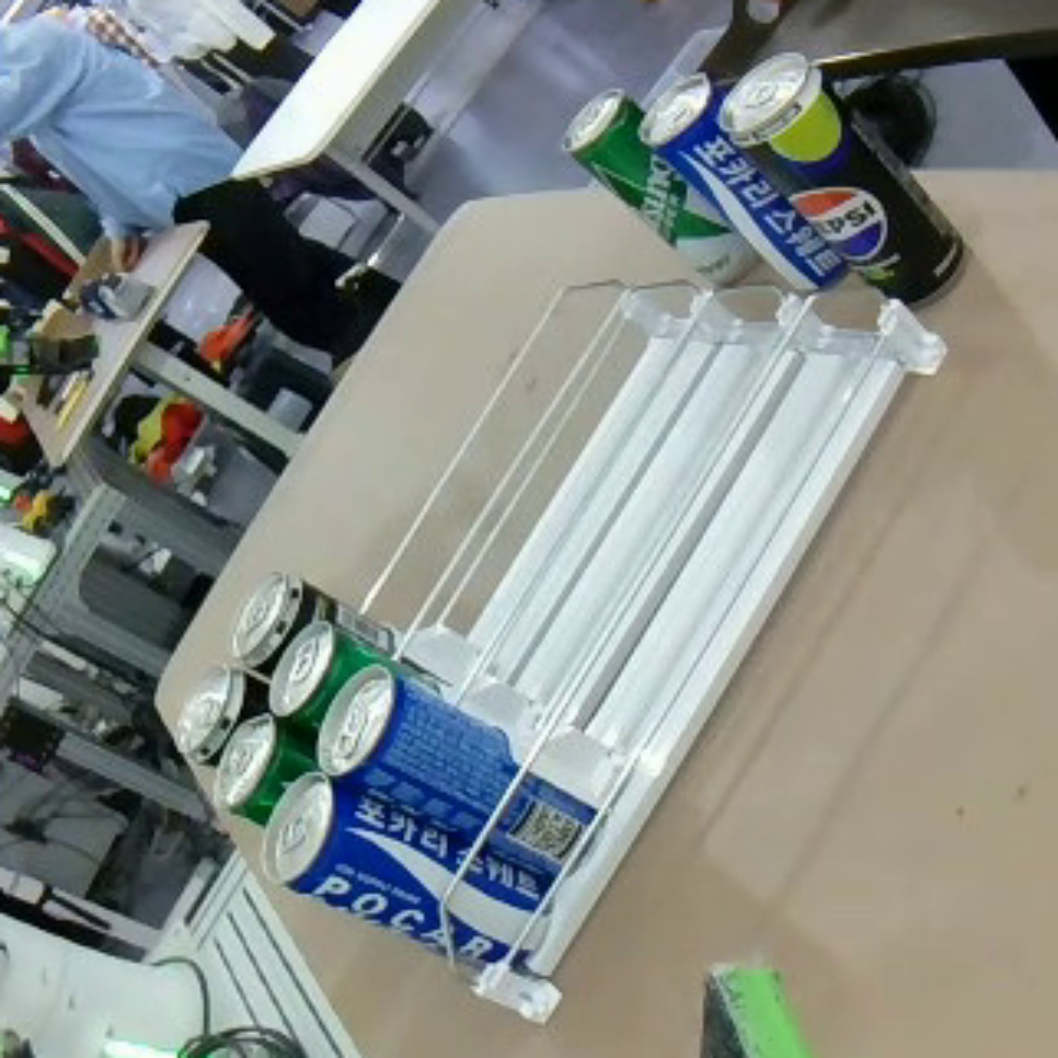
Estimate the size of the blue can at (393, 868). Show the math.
Physical size ≈ 12.4 cm
Edge pixels: (274, 818), (522, 923)
Apparent size = √((522 − 274)² + (923 − 818)²) = 269 px
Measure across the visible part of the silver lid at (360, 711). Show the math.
Physical size ≈ 5.1 cm
Edge pixels: (330, 773), (383, 667)
Apparent size = √((383 − 330)² + (773 − 667)²) = 119 px
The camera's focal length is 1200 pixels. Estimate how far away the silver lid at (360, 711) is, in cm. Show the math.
Depth = focal length × physical size / apparent size = 1200 × 5.1 / 119 = 51.4 cm
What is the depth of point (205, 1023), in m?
1.083
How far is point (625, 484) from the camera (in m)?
0.685
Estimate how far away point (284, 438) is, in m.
2.445
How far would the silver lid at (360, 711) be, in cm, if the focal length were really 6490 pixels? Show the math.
Depth = focal length × physical size / apparent size = 6490 × 5.1 / 119 = 278.1 cm
